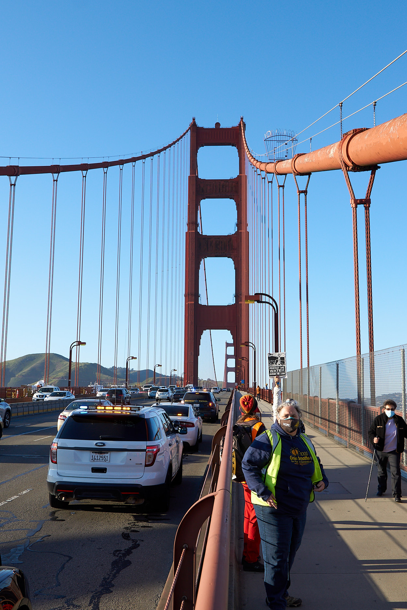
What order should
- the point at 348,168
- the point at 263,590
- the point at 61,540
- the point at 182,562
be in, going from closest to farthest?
the point at 182,562 → the point at 263,590 → the point at 61,540 → the point at 348,168

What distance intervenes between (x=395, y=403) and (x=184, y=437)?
739 centimetres

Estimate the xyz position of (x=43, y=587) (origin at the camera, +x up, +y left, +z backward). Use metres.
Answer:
(-2.41, 1.36, -4.90)

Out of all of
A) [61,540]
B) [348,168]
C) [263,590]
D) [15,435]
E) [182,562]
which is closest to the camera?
[182,562]

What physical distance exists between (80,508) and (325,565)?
378 cm

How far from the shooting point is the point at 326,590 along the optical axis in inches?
181

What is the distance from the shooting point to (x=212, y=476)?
7586mm

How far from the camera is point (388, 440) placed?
27.0 ft

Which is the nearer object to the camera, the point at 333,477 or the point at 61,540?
the point at 61,540

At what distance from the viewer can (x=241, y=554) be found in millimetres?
5708

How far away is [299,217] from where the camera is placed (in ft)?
103

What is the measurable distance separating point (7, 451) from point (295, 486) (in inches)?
492

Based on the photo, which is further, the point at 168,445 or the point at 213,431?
the point at 213,431

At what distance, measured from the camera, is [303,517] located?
4143mm

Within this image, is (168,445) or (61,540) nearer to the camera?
(61,540)

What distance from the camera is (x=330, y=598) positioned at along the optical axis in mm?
4439

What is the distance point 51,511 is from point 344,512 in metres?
3.94

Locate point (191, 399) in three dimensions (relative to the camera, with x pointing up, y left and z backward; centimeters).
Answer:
(-426, 54, -2620)

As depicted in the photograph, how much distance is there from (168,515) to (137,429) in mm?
1354

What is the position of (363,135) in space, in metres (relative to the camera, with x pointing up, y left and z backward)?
(4.04, -3.82, -13.98)

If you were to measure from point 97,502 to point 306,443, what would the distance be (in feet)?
16.1

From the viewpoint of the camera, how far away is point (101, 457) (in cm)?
733

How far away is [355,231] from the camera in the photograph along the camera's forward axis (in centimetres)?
1629
